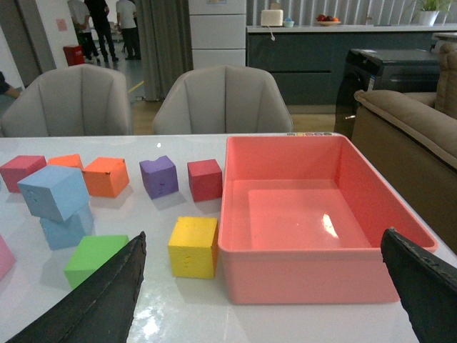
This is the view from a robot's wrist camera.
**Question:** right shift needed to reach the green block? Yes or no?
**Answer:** No

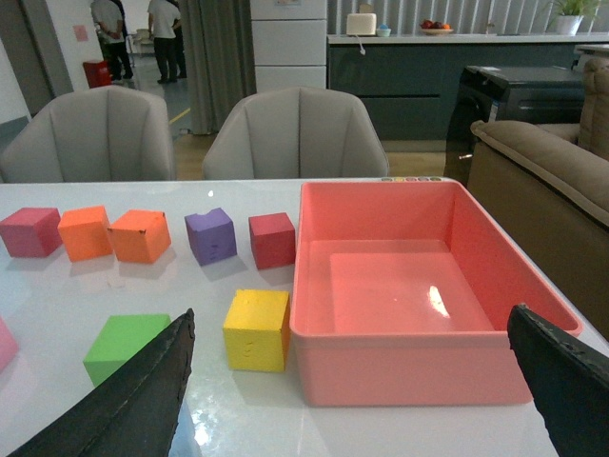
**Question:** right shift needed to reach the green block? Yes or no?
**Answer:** No

